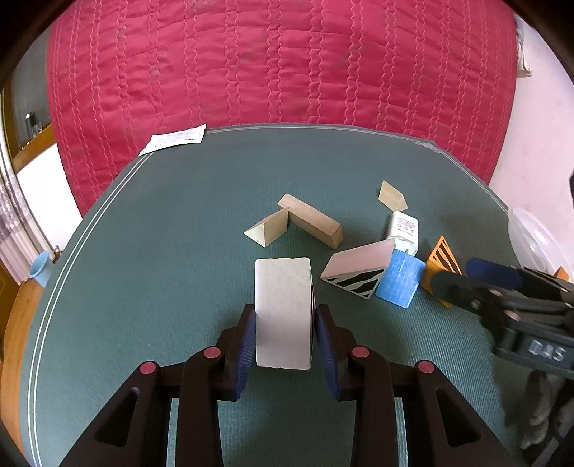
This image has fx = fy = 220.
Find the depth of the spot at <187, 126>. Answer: 0.45 m
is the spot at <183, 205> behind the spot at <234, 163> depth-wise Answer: no
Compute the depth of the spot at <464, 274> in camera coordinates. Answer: 0.17 m
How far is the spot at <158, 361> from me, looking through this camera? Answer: 0.12 m
